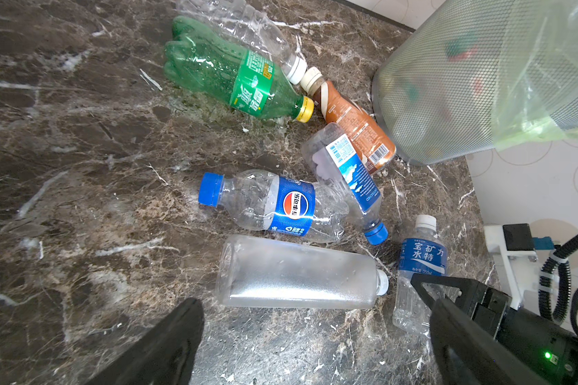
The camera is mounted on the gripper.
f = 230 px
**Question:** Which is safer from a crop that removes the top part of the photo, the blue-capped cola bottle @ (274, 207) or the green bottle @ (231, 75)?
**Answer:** the blue-capped cola bottle

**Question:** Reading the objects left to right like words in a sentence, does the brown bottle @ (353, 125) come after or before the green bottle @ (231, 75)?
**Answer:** after

